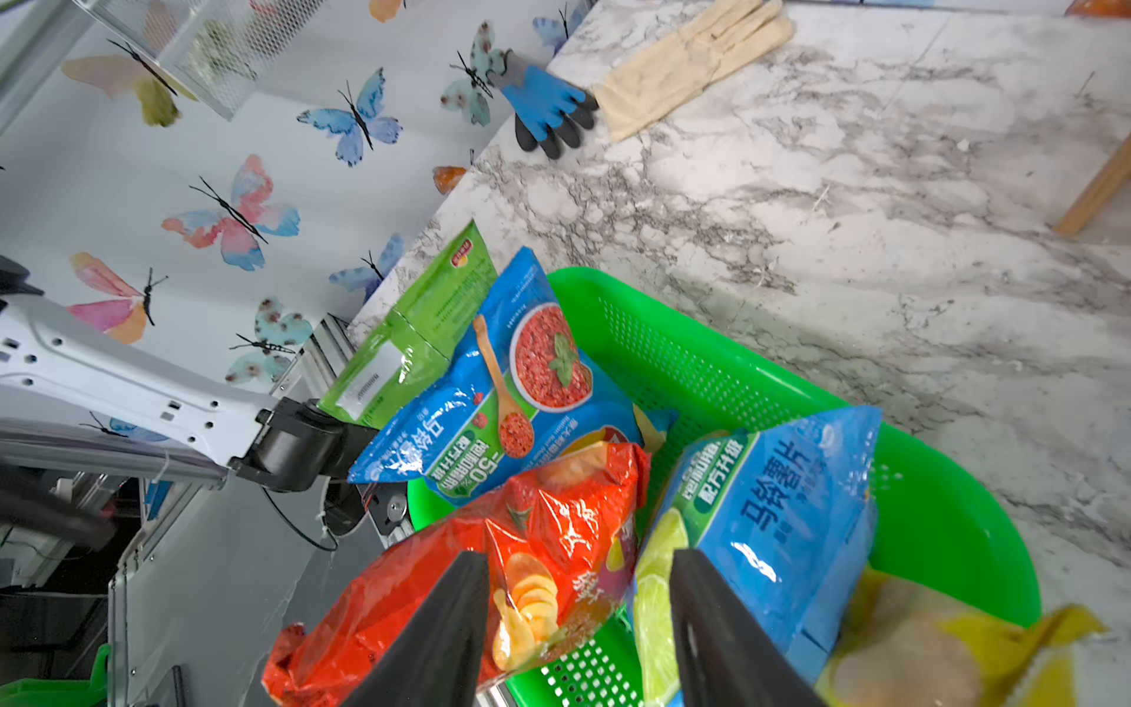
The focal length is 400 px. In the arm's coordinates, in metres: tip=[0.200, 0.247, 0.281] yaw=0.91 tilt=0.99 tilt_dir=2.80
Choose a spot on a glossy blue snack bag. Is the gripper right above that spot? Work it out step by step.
Glossy blue snack bag: at (767, 502)
Going straight down, the gripper lands at: (655, 570)
Error right in the picture ≈ 0.047 m
Error up in the picture ≈ 0.023 m
Picture right, in the arm's axes = (cos(yaw), sin(yaw)) = (cos(0.91), sin(0.91)) = (0.614, 0.790)
Picture up, in the arm's axes = (-sin(yaw), cos(yaw)) = (-0.790, 0.614)
Move = error right · picture right + error up · picture up = 0.047 · (0.614, 0.790) + 0.023 · (-0.790, 0.614) = (0.011, 0.051) m
Goal = tip + move = (0.200, 0.247) + (0.011, 0.051) = (0.211, 0.298) m
Distance to move = √(0.011² + 0.051²) = 0.052 m
Lined up (within 0.02 m)? 0.052 ≥ 0.02, so no
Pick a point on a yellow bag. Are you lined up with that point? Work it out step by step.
Yellow bag: at (925, 651)
Going straight down, the gripper lands at: (655, 570)
Error right in the picture ≈ 0.084 m
Error up in the picture ≈ -0.020 m
Picture right, in the arm's axes = (cos(yaw), sin(yaw)) = (cos(0.91), sin(0.91)) = (0.614, 0.790)
Picture up, in the arm's axes = (-sin(yaw), cos(yaw)) = (-0.790, 0.614)
Move = error right · picture right + error up · picture up = 0.084 · (0.614, 0.790) + (-0.020) · (-0.790, 0.614) = (0.067, 0.054) m
Goal = tip + move = (0.200, 0.247) + (0.067, 0.054) = (0.267, 0.301) m
Distance to move = √(0.067² + 0.054²) = 0.086 m
Lined up (within 0.02 m)? 0.086 ≥ 0.02, so no
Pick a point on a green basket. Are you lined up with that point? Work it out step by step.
Green basket: at (948, 541)
Going straight down, the gripper lands at: (655, 570)
Error right in the picture ≈ 0.134 m
Error up in the picture ≈ 0.014 m
Picture right, in the arm's axes = (cos(yaw), sin(yaw)) = (cos(0.91), sin(0.91)) = (0.614, 0.790)
Picture up, in the arm's axes = (-sin(yaw), cos(yaw)) = (-0.790, 0.614)
Move = error right · picture right + error up · picture up = 0.134 · (0.614, 0.790) + 0.014 · (-0.790, 0.614) = (0.071, 0.114) m
Goal = tip + move = (0.200, 0.247) + (0.071, 0.114) = (0.271, 0.361) m
Distance to move = √(0.071² + 0.114²) = 0.134 m
Lined up (within 0.02 m)? 0.134 ≥ 0.02, so no
